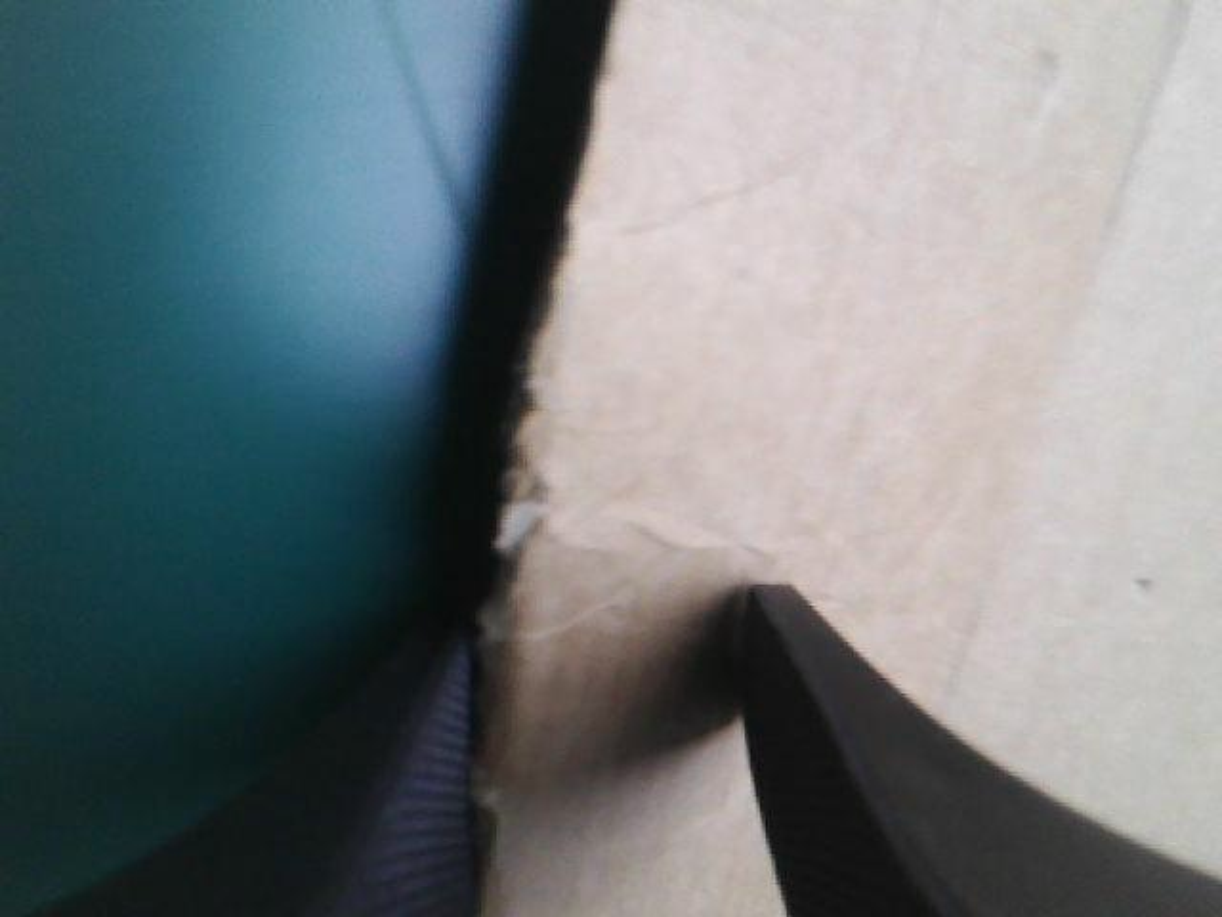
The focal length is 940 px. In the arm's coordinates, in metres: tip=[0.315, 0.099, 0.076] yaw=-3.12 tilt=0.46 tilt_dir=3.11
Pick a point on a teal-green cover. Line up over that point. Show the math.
Teal-green cover: at (210, 384)
Spot straight below the gripper: (616, 659)
Gap right in the picture ~ -0.040 m
Gap up in the picture ~ 0.045 m
Picture right, in the arm's axes = (cos(yaw), sin(yaw)) = (cos(-3.12), sin(-3.12)) = (-1.000, -0.022)
Picture up, in the arm's axes = (-sin(yaw), cos(yaw)) = (0.022, -1.000)
Move = gap right * picture right + gap up * picture up = -0.040 * (-1.000, -0.022) + 0.045 * (0.022, -1.000) = (0.041, -0.044) m
New position = tip + move = (0.315, 0.099) + (0.041, -0.044) = (0.356, 0.055) m
Distance to move = sqrt(0.041**2 + (-0.044)**2) = 0.060 m
Already lined up (within 0.02 m)? 0.060 >= 0.02, so no
